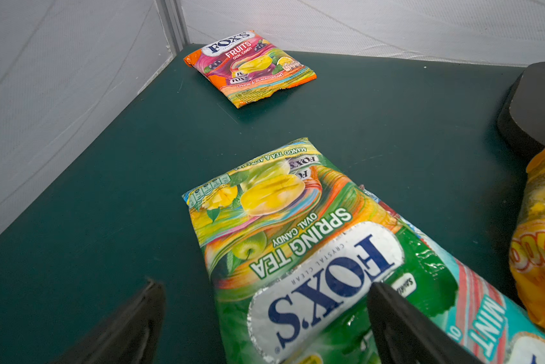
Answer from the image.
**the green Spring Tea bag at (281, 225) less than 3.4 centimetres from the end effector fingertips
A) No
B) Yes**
A)

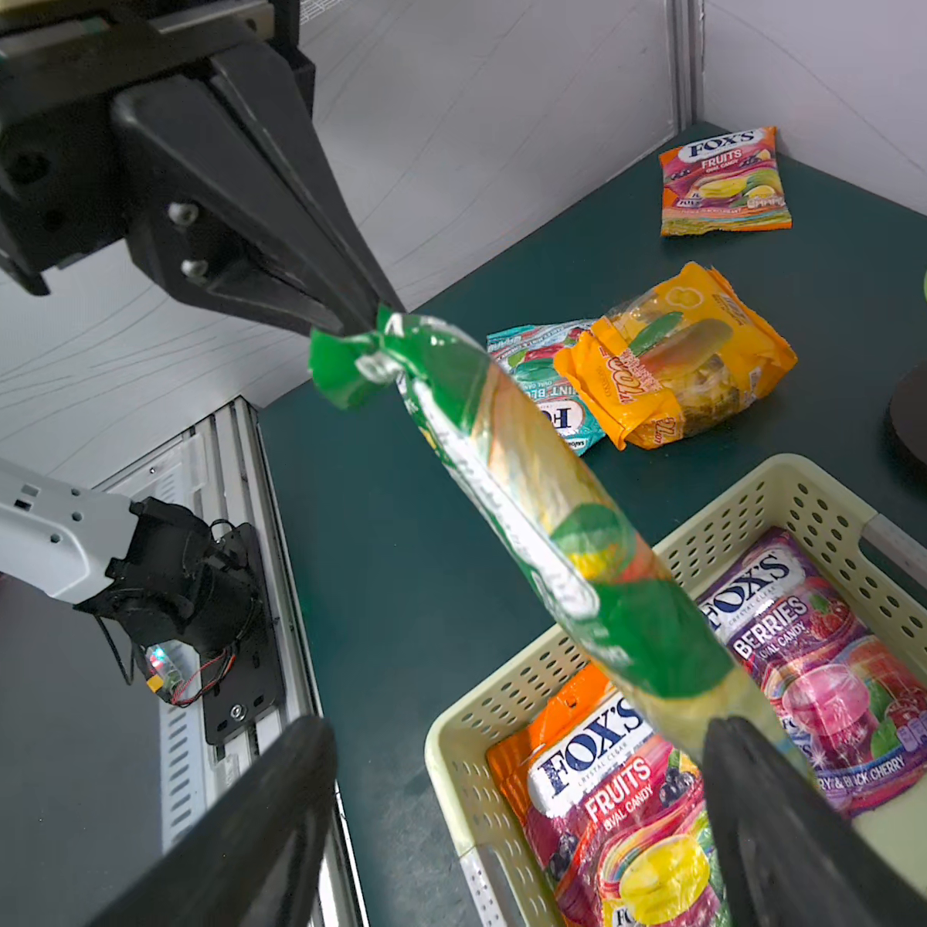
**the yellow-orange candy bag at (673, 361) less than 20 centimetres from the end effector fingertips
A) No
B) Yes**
A)

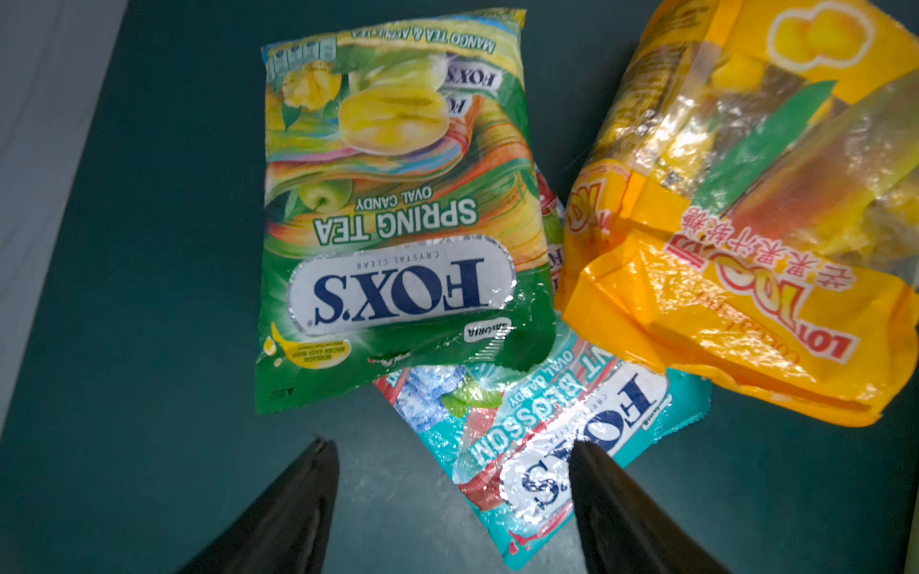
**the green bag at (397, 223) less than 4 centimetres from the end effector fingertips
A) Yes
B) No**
B)

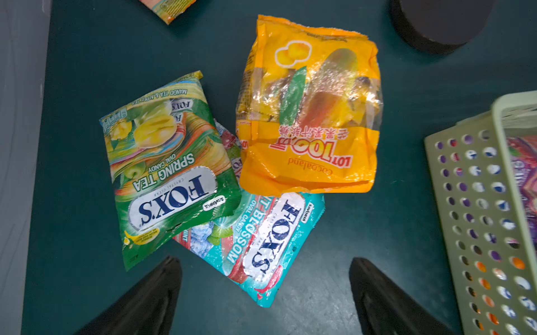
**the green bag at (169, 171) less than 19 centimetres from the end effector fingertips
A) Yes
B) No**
A)

